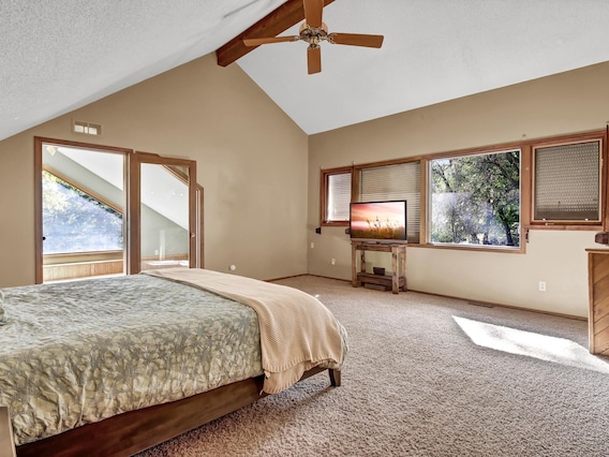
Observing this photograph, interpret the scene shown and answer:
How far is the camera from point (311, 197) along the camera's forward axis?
6873 millimetres

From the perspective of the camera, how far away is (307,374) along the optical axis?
2.10m

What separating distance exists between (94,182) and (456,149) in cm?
627

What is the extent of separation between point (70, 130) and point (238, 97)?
2.62 meters

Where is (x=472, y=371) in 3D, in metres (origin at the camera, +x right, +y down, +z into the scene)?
(1.27, 1.08, 2.50)

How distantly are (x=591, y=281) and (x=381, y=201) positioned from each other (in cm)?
323

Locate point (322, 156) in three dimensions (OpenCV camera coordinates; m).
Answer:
(0.36, -1.45, 6.66)

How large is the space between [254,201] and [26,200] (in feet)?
10.4

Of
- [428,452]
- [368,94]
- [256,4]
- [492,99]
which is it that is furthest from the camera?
[368,94]

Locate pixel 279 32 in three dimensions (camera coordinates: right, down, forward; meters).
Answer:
(-0.33, -2.61, 4.45)

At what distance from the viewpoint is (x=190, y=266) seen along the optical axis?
5.20 m

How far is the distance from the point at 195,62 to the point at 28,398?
522 centimetres

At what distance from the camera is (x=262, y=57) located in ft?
17.7

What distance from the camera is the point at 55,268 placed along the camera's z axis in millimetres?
5899

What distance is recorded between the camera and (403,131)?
17.8ft

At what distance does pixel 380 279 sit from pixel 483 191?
2.00 metres

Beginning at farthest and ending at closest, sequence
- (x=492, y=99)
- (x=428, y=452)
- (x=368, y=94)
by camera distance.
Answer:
(x=368, y=94) > (x=492, y=99) > (x=428, y=452)

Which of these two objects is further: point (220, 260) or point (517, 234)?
point (220, 260)

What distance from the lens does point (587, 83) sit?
377 centimetres

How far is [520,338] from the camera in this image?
3.20 metres

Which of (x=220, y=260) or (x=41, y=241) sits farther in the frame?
(x=220, y=260)

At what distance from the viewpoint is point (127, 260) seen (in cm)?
468
